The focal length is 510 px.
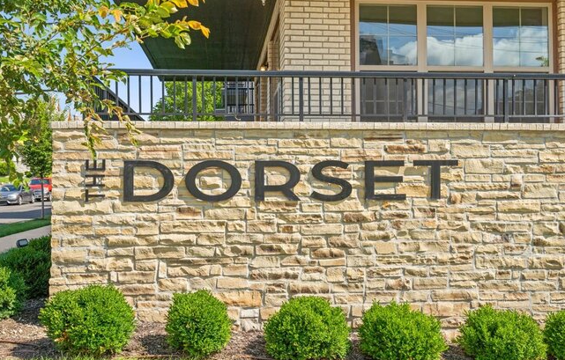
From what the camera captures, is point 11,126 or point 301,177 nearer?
point 11,126

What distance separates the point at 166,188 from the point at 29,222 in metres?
15.2

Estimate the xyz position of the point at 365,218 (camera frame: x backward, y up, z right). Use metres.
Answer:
(-5.77, -0.44, 0.94)

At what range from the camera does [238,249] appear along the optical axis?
5.71 metres

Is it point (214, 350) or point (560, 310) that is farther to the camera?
point (560, 310)

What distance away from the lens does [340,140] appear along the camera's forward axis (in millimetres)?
5769

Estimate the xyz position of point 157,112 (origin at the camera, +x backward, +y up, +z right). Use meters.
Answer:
(-5.78, 0.77, -1.42)

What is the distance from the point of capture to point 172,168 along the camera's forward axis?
5.66 m

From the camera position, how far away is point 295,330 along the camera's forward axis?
15.9 ft

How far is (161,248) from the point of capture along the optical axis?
566 cm

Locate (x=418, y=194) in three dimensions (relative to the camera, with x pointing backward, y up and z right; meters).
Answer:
(-5.81, -0.17, 1.55)

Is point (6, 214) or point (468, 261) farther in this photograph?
point (6, 214)

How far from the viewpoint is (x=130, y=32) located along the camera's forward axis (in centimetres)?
329

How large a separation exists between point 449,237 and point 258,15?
5968 mm

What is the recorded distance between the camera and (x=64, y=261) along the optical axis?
220 inches

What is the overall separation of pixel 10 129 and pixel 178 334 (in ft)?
8.32

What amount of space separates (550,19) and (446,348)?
573 cm

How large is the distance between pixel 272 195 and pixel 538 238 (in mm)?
3117

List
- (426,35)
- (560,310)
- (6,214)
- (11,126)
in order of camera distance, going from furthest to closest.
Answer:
(6,214)
(426,35)
(560,310)
(11,126)

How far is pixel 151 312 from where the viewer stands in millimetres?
5645

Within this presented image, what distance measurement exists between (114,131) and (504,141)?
441cm

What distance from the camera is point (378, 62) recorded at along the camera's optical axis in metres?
7.95

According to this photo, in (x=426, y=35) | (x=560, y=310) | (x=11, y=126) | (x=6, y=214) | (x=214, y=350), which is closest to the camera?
(x=11, y=126)
